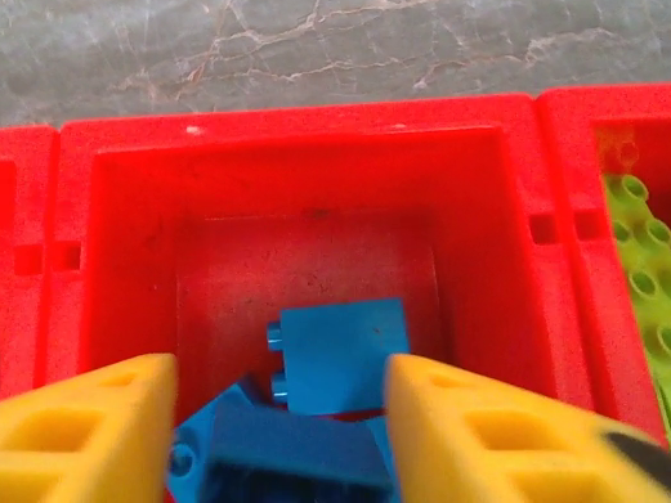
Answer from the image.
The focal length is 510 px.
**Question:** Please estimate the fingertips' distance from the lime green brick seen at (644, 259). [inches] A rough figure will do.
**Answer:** Around 5 inches to the lime green brick seen at (644, 259).

